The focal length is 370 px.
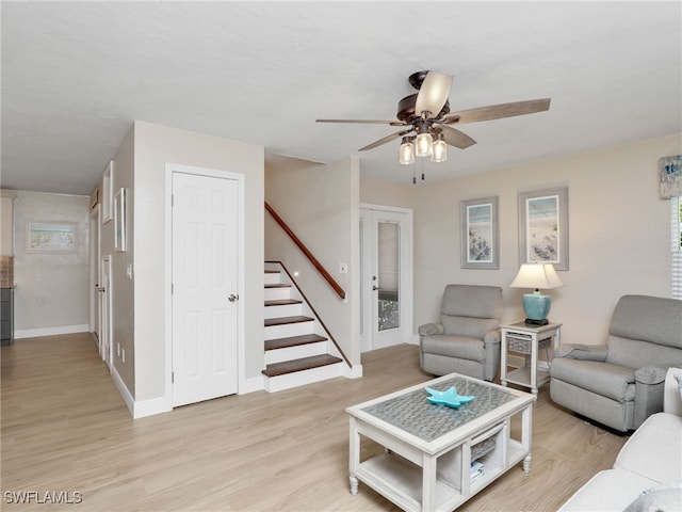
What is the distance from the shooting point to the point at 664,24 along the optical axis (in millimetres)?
1734

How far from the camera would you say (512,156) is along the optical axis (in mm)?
4012

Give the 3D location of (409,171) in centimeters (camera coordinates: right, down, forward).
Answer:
(88, -109, 475)

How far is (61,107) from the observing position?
105 inches

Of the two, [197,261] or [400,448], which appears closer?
[400,448]

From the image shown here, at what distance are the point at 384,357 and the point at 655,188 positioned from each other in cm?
339

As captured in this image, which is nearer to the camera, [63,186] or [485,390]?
[485,390]

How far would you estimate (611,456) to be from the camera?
8.05 feet

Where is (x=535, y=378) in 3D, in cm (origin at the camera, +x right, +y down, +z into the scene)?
(185, 116, 351)

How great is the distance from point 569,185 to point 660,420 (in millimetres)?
2625

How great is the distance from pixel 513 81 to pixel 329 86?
3.74ft

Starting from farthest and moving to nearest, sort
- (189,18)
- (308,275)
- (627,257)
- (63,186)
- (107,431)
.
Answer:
(63,186) > (308,275) > (627,257) > (107,431) > (189,18)

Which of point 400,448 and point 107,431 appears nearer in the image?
point 400,448

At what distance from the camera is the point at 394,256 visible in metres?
5.54

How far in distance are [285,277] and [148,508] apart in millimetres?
3294

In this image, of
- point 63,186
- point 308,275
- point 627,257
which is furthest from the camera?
point 63,186

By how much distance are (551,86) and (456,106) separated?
0.59 meters

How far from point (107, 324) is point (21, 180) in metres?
2.71

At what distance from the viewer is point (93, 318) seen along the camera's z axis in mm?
6254

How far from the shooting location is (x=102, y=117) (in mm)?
2879

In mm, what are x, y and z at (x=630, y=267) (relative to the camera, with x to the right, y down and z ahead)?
(2771, 107, 3543)

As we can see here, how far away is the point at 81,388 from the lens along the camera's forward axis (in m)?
3.71

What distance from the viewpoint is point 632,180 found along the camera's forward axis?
3533mm
